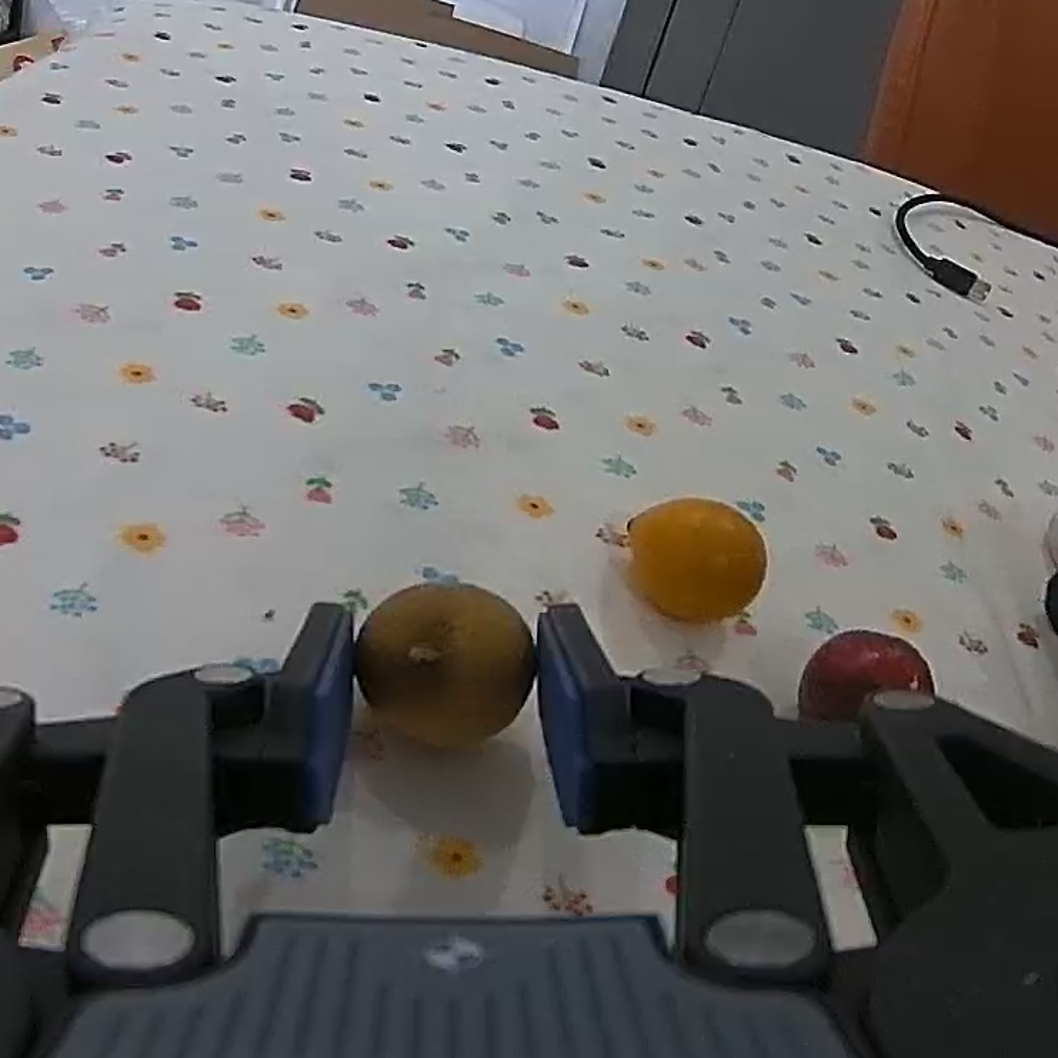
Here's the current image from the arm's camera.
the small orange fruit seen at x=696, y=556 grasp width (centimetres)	3
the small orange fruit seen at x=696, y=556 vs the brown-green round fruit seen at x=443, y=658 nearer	brown-green round fruit
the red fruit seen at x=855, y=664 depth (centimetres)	17
